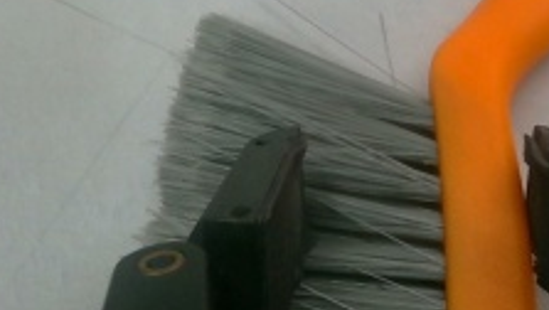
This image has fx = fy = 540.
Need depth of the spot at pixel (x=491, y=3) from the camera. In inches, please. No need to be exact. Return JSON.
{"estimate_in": 5}
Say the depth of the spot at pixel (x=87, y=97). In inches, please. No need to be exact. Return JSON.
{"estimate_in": 6}
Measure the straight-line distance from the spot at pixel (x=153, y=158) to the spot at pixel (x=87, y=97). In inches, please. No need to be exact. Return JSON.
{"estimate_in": 1}
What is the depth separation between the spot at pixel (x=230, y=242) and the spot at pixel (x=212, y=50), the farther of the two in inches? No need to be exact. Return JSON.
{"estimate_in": 3}
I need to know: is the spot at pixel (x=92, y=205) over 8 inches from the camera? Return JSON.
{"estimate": false}
